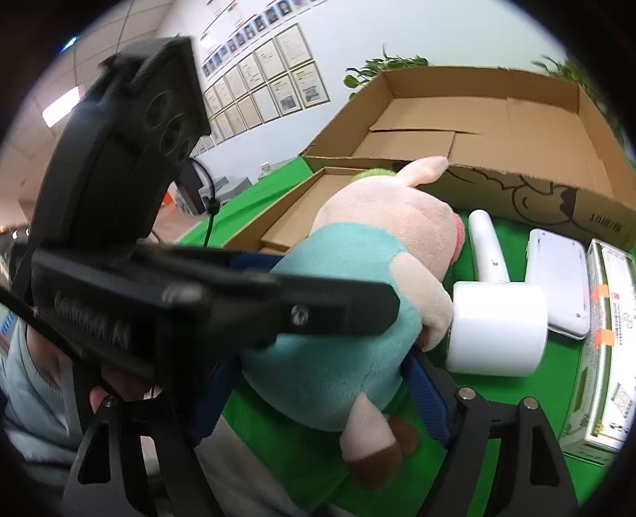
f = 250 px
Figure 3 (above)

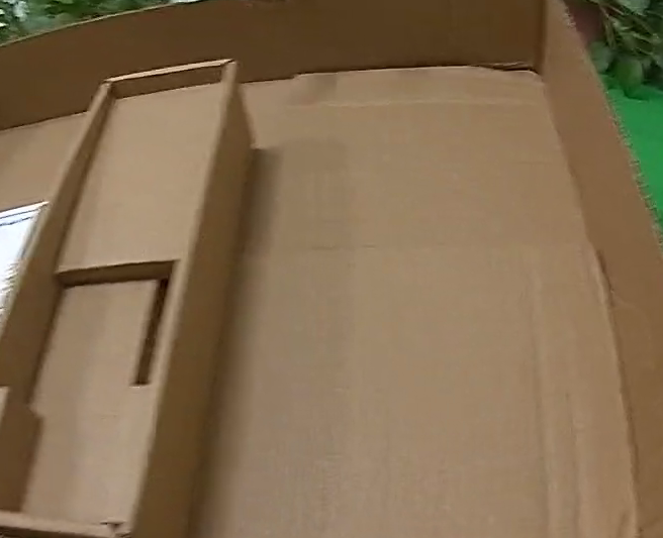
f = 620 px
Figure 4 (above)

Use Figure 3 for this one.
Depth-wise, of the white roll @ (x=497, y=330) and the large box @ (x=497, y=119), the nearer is the white roll.
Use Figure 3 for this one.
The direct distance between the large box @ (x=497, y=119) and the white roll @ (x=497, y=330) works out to 0.378 metres.
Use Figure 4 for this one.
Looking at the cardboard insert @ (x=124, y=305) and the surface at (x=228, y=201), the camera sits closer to the cardboard insert @ (x=124, y=305).
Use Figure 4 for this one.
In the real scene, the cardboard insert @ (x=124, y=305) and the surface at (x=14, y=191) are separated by 0.170 metres, point to point.
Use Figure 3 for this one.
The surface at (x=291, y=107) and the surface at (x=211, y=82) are 0.954 metres apart.
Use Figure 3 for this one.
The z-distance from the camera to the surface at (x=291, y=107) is 1.418 metres.
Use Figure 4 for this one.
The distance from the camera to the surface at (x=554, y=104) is 0.341 metres.
